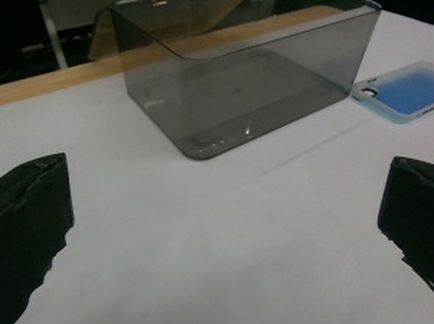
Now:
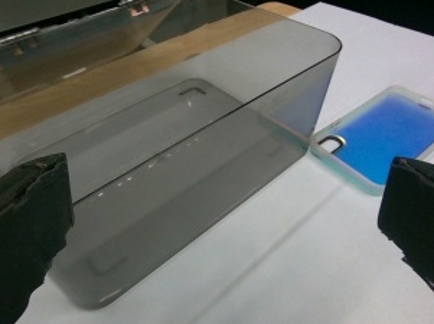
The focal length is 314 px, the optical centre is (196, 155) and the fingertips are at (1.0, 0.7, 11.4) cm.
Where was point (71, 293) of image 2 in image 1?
[183, 150]
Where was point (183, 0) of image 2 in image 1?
out of view
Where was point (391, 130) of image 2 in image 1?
[417, 89]
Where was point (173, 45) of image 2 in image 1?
[240, 30]
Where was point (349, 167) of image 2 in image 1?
[383, 104]
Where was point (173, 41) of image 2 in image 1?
[239, 27]
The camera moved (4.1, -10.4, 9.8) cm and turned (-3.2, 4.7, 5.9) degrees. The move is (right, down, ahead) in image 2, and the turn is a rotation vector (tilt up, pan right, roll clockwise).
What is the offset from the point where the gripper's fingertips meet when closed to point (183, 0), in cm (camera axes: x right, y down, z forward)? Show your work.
In image 1: out of view, so can't triangulate
Estimated depth ≈ 30.2 cm
Right of the camera = (x − centre x) × depth / focal length = (183 − 196) × 30.2 / 314 = -1.3 cm
Down from the camera = (y − centre y) × depth / focal length = (0 − 155) × 30.2 / 314 = -14.9 cm
Offset = (right, down, depth) − fingertips = (-1.3, -14.9, 30.2) − (1.0, 0.7, 11.4) = (-2.3, -15.6, 18.8) cm
Would the fingertips close on that exact spot? no
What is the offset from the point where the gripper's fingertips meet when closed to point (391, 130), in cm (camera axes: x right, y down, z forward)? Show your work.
In image 1: (417, 89)
Lens distortion: small
Without the rotation = (417, 89) rotated by (3.2, -4.7, -5.9) degrees = (375, 54)
Disparity in y = 54 − 130 = -76 px
Pixels from centre = 54 − 155 = -101 px
Depth = (focal length × move down − pixels from centre × move ahead) / disparity = (314 × (-10.4) − (-101) × 9.8) / (-76) = (-3265.6 − (-989.8)) / (-76) = -2275.8 / (-76) = 29.9 cm
Right of the camera ≈ 18.7 cm
Down from the camera ≈ -2.5 cm
Offset = (right, down, depth) − fingertips = (18.7, -2.5, 29.9) − (1.0, 0.7, 11.4) = (17.7, -3.2, 18.5) cm
Would the fingertips close on that exact spot? no
